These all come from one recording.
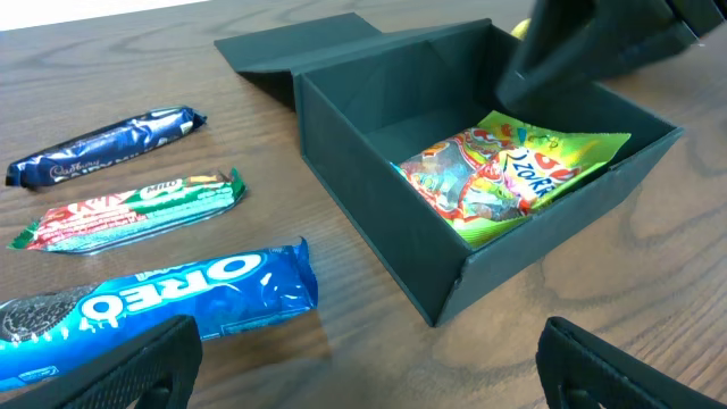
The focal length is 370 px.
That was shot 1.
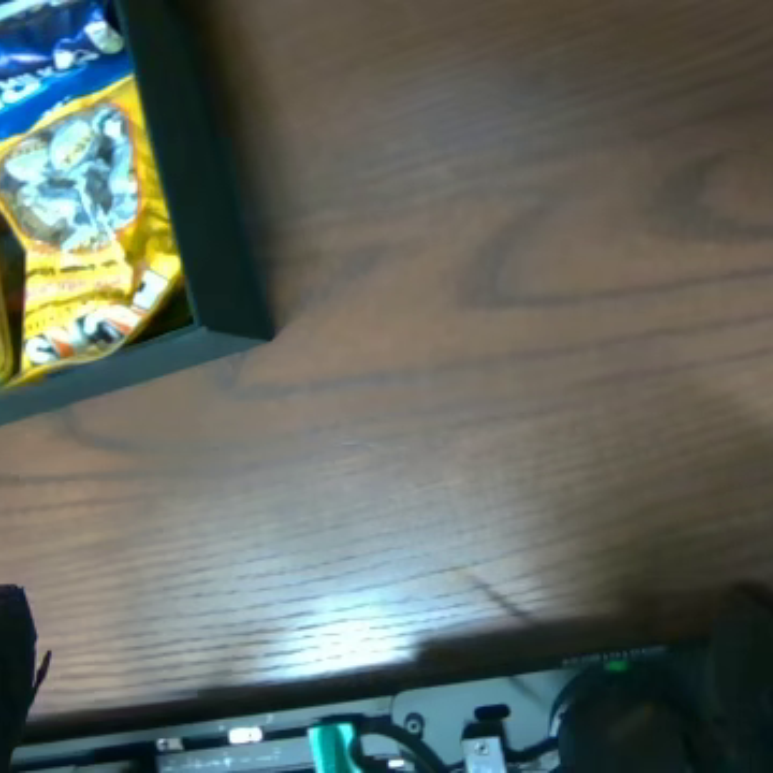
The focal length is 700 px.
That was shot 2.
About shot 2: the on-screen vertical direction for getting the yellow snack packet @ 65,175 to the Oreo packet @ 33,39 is up
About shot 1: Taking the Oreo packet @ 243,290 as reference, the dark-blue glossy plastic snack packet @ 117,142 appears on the left side in the photo.
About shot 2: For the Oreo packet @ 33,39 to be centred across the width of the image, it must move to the right.
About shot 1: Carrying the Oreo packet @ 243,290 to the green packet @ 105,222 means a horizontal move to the left in the frame.
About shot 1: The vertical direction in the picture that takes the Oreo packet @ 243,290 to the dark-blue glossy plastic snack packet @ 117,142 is up.
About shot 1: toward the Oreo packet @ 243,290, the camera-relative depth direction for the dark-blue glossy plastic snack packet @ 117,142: closer
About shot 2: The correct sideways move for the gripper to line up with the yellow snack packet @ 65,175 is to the left.
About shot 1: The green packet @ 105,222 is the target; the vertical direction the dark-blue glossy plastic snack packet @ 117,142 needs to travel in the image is down.
